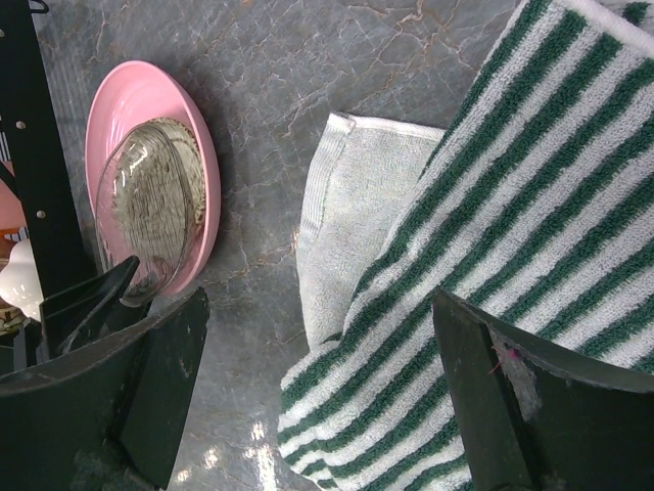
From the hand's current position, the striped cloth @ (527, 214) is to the right.
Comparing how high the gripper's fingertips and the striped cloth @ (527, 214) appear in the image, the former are lower.
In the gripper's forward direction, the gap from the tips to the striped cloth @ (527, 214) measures 43mm.
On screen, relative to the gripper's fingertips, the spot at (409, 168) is higher.
